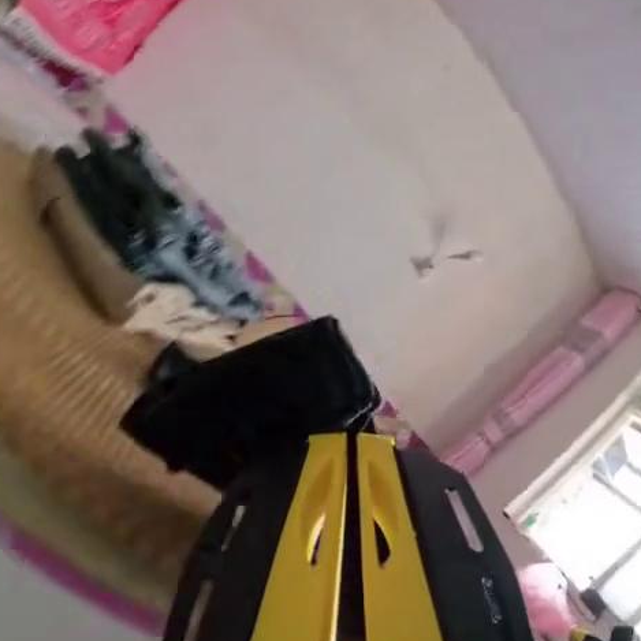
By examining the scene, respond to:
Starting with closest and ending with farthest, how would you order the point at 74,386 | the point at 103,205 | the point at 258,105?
the point at 74,386
the point at 103,205
the point at 258,105

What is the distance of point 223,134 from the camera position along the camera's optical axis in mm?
2851

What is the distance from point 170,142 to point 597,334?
4.123 m

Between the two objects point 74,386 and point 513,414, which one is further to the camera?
point 513,414

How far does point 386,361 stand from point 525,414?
1446 mm

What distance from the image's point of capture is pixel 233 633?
0.053 m

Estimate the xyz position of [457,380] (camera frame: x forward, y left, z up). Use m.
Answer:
(3.575, -1.331, -0.546)

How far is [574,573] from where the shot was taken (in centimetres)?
203.5

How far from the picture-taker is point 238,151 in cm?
287.8

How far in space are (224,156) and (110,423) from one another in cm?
289.9

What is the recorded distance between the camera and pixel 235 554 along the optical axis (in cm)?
7.2

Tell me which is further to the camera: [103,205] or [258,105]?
[258,105]

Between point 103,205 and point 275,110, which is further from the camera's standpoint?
point 275,110

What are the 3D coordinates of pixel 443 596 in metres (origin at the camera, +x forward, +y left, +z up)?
(0.058, -0.024, -0.052)

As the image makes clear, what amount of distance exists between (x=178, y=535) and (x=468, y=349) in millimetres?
3552

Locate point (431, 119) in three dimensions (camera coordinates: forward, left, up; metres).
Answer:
(2.975, -0.850, 1.703)

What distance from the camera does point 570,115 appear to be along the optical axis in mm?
2527

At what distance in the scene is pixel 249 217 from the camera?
2.971 m

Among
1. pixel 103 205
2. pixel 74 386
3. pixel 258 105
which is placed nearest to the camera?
pixel 74 386

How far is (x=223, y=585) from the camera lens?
0.064 meters

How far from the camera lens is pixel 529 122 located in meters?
2.994

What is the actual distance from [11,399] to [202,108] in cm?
314.8

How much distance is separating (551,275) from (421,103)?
6.650 feet
